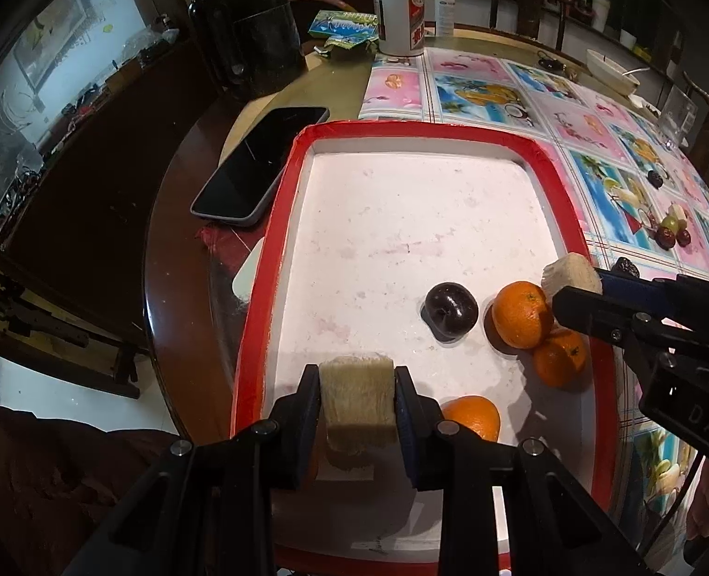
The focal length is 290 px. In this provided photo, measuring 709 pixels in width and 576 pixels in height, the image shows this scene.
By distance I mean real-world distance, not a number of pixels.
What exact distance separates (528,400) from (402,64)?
44.7 cm

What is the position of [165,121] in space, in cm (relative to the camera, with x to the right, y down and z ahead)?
(-80.0, -71.7, 86.5)

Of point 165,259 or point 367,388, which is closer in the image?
point 367,388

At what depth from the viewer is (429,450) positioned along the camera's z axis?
0.228 ft

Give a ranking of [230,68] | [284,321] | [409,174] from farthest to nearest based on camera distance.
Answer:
1. [230,68]
2. [409,174]
3. [284,321]

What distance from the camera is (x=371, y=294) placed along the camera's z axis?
170mm

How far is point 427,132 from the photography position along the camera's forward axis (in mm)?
204

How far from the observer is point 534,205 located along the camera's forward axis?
19.0 cm

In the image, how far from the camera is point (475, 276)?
0.17m

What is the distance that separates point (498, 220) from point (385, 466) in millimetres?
177

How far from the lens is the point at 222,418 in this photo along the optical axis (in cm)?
17.7

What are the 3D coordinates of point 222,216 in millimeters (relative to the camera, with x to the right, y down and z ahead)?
(-107, -59, 211)

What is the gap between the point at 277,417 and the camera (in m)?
0.08

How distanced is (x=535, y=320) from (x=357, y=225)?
127 mm

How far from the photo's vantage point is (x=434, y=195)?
19.8 cm

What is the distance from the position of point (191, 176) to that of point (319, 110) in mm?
194

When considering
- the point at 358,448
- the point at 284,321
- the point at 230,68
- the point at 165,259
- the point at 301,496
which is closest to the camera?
the point at 358,448

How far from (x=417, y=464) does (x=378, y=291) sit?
0.375ft

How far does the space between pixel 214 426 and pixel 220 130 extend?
1.346 ft

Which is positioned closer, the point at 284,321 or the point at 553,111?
the point at 284,321

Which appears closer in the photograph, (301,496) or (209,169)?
(301,496)

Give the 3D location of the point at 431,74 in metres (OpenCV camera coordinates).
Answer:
(0.105, -0.298, 0.306)

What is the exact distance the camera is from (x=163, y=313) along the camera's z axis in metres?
0.23
